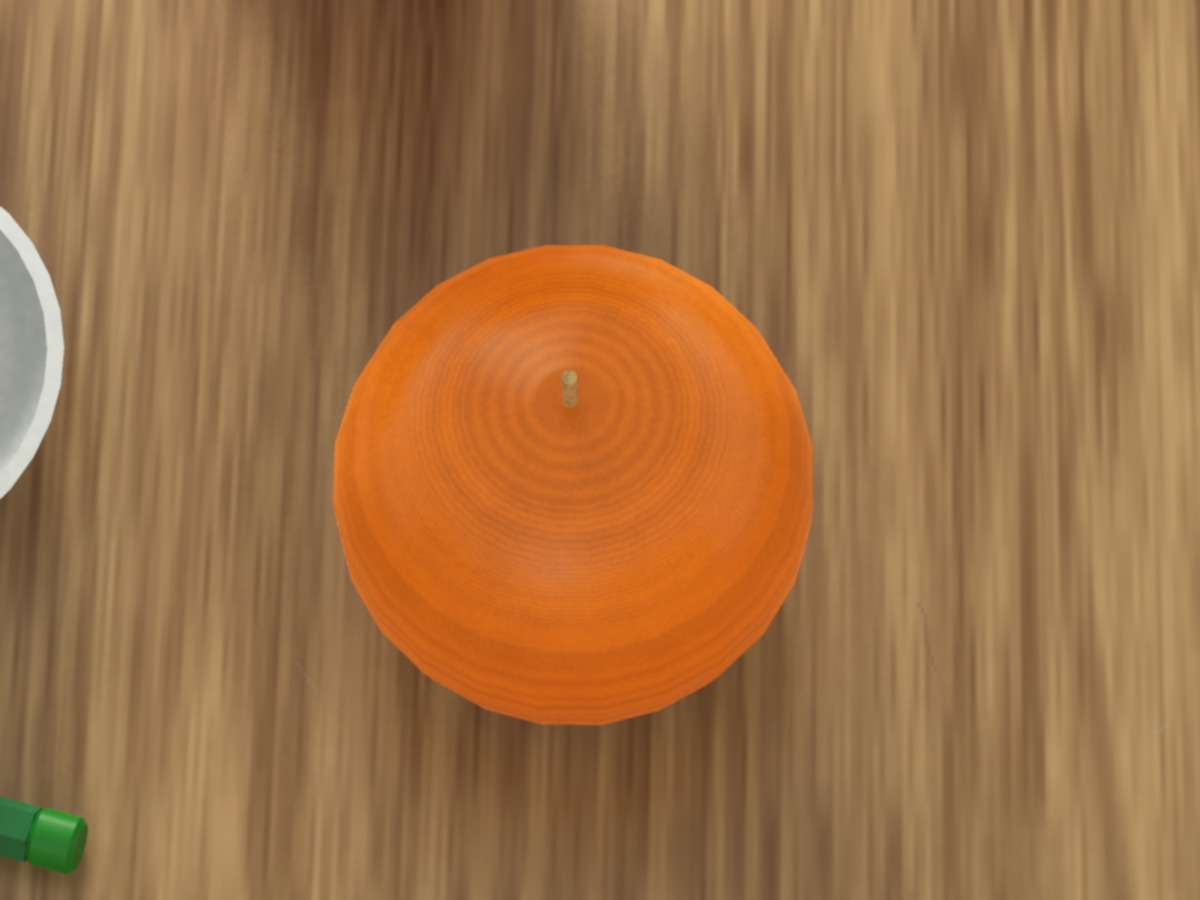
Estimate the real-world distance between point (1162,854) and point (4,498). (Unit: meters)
0.221

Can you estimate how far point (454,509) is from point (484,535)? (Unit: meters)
0.007

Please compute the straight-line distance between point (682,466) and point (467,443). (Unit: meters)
0.036

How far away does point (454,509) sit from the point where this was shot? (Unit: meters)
0.770

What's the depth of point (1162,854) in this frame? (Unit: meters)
0.821

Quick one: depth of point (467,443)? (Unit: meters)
0.770

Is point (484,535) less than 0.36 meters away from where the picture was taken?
nope

